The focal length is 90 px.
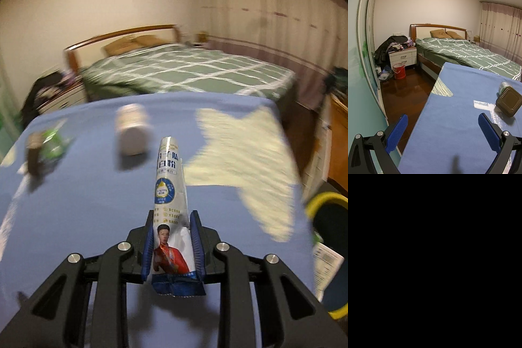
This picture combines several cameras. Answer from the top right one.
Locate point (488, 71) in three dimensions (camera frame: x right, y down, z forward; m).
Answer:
(0.541, -0.168, 0.784)

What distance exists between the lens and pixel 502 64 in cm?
112.8

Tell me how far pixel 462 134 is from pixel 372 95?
0.776 meters

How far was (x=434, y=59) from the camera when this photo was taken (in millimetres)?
1358

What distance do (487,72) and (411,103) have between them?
1070 millimetres

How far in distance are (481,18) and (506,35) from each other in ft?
3.747

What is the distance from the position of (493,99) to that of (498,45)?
124.67 inches

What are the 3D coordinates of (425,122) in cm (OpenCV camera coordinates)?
(-1.9, 6.6, 15.8)

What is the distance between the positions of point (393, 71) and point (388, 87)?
0.350m

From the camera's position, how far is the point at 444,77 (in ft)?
0.917

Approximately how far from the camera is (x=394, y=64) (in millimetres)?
1608

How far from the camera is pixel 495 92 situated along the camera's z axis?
0.803 ft

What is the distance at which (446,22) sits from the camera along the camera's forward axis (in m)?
2.060

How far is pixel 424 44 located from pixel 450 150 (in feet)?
5.790

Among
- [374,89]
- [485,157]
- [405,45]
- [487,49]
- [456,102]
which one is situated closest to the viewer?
[485,157]

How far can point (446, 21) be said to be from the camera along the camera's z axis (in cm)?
204.1

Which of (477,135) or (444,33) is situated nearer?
(477,135)

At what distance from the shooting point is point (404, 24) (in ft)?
5.234

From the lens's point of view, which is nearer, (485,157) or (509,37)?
(485,157)

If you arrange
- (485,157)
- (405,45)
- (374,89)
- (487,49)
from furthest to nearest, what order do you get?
(487,49)
(405,45)
(374,89)
(485,157)

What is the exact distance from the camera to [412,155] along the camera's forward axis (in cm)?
10.6

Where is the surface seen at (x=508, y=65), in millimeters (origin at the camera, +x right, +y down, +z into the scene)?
(1254, -393, 1141)
